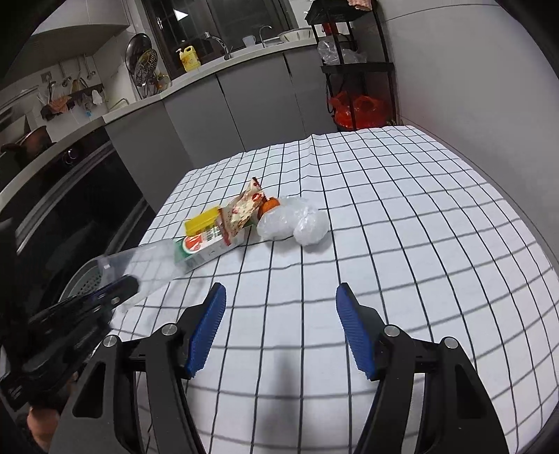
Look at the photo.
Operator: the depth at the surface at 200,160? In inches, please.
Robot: About 46.7 in from the camera.
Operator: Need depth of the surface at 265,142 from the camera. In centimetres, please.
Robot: About 111.3 cm.
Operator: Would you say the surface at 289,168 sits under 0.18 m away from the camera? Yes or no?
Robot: no
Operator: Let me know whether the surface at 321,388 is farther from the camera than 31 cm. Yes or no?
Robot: no
